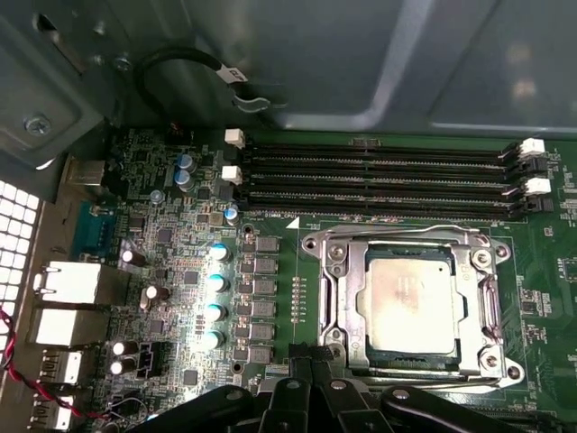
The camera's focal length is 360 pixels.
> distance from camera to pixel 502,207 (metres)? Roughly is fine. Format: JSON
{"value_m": 0.18}
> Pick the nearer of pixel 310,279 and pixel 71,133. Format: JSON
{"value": "pixel 71,133"}
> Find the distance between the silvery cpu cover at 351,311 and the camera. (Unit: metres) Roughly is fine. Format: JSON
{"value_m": 0.16}
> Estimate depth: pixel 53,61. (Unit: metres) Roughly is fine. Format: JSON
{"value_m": 0.12}
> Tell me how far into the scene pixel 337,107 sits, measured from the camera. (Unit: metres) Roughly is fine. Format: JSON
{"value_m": 0.18}
